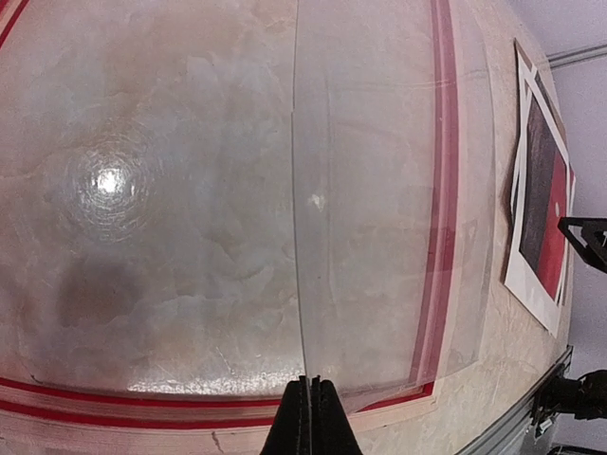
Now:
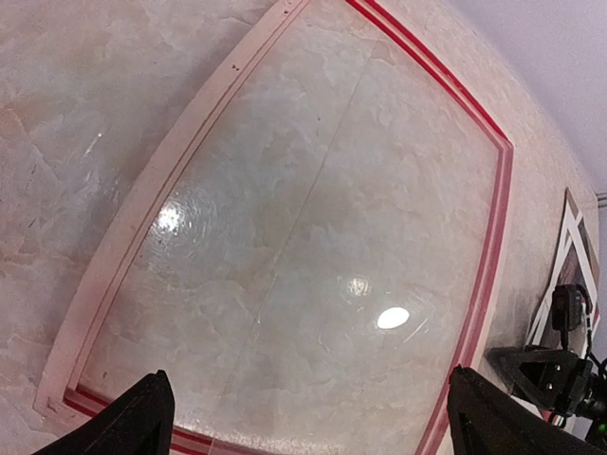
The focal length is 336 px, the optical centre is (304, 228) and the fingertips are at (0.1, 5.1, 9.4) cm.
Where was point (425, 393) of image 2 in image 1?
[407, 269]
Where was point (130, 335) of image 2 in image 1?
out of view
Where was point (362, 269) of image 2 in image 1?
[272, 103]
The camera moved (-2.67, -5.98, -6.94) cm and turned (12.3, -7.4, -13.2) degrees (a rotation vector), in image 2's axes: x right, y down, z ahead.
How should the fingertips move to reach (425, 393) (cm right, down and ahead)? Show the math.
In image 1: (407, 269)
Lens distortion: too large to triangulate
Estimated depth ≈ 27.3 cm
Right of the camera ≈ 11.3 cm
Down from the camera ≈ 15.5 cm
From the fingertips = (right, down, depth) − fingertips = (11.3, 15.5, 27.3) − (0.1, 5.1, 9.4) = (11.2, 10.4, 17.9) cm
Between the fingers? no
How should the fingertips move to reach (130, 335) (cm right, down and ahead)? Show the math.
In image 1: out of view, so can't triangulate
Estimated depth ≈ 17.3 cm
Right of the camera ≈ -10.3 cm
Down from the camera ≈ 6.3 cm
From the fingertips = (right, down, depth) − fingertips = (-10.3, 6.3, 17.3) − (0.1, 5.1, 9.4) = (-10.4, 1.2, 7.9) cm
Between the fingers? no
